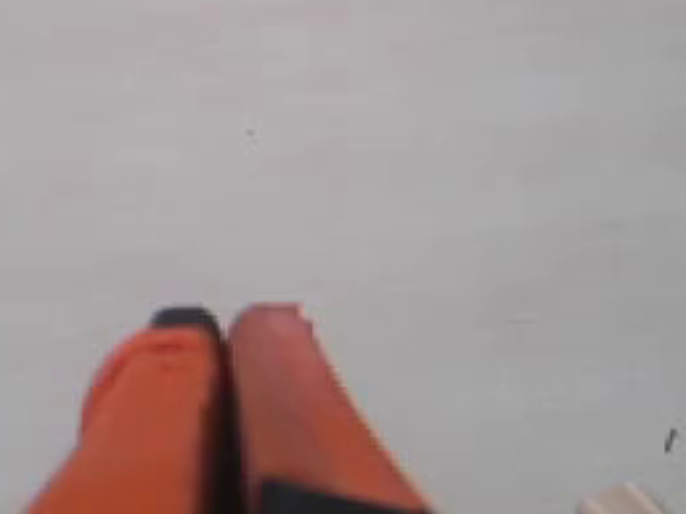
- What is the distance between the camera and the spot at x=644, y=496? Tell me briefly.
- 35.1 cm, roughly.
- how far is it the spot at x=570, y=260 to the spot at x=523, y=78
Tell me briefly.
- About 10.3 cm, straight-line.
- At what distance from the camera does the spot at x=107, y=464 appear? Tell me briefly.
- About 8.9 cm from the camera.
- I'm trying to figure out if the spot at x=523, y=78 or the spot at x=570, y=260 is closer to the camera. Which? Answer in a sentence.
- The closer one is the spot at x=570, y=260.
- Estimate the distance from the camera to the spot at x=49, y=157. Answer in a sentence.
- The spot at x=49, y=157 sits about 45.2 cm away.
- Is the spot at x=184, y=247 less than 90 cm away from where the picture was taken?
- yes
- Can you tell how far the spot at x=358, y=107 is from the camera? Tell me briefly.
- 47.9 cm from the camera.
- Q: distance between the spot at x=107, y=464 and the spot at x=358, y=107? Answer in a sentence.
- It comes to 39.6 cm.
